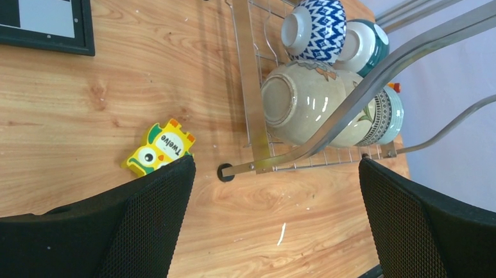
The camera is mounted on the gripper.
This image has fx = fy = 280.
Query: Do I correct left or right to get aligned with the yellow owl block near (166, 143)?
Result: From what I can see, left.
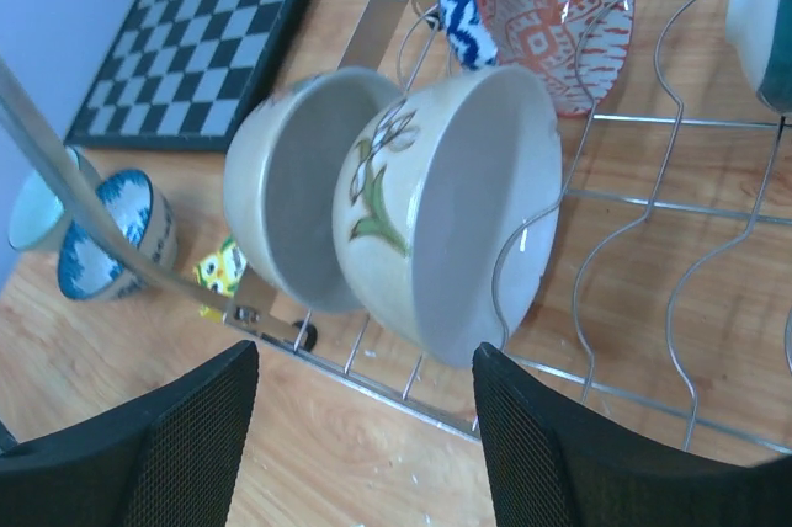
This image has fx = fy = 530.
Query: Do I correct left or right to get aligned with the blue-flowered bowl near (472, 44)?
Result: From what I can see, right.
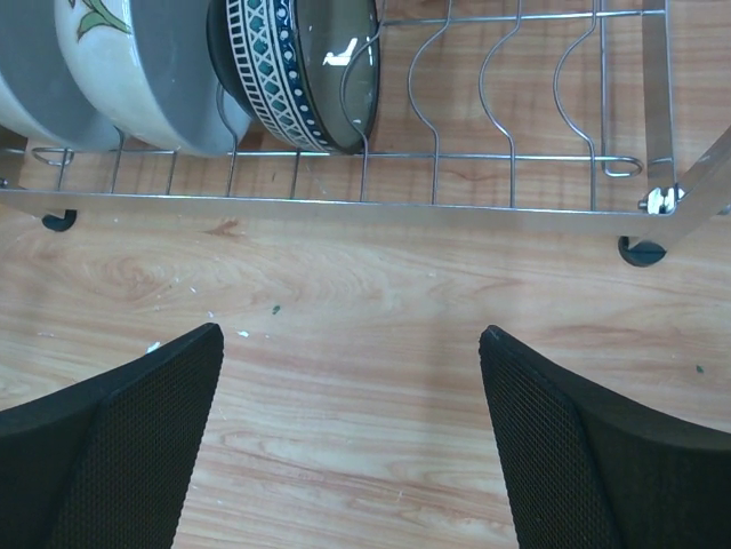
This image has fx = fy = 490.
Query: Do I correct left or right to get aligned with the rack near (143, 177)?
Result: From what I can see, left.
